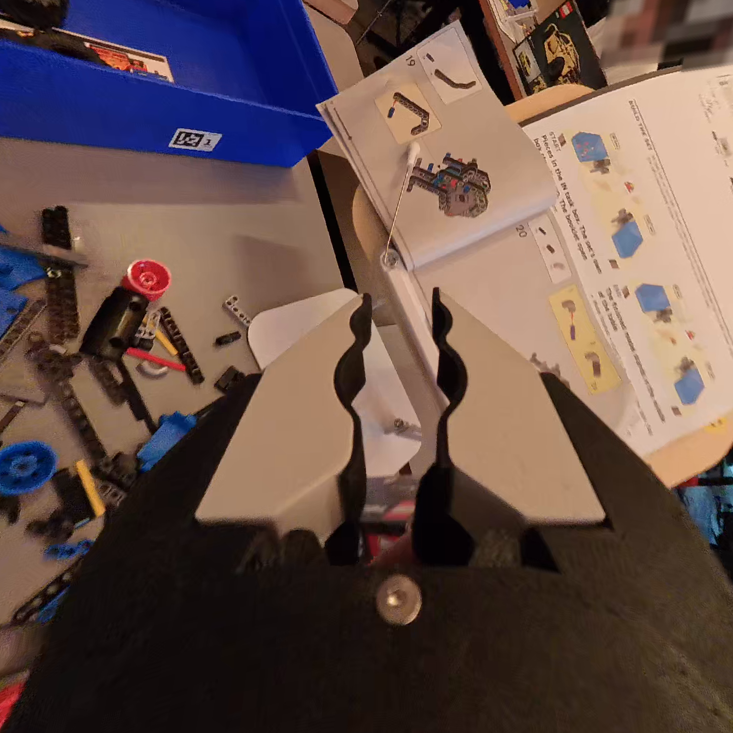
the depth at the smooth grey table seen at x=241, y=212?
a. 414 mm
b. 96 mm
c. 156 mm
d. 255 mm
a. 414 mm
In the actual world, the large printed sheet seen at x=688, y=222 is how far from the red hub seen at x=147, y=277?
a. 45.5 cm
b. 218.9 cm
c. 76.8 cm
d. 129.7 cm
a. 45.5 cm
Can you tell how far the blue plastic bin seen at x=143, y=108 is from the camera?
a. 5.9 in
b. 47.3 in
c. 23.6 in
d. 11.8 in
d. 11.8 in
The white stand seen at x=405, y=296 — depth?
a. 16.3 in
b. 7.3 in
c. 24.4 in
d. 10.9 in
d. 10.9 in
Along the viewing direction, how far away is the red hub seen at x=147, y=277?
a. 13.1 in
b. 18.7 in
a. 13.1 in
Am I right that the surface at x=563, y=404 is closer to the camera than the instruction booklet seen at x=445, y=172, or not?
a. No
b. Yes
b. Yes
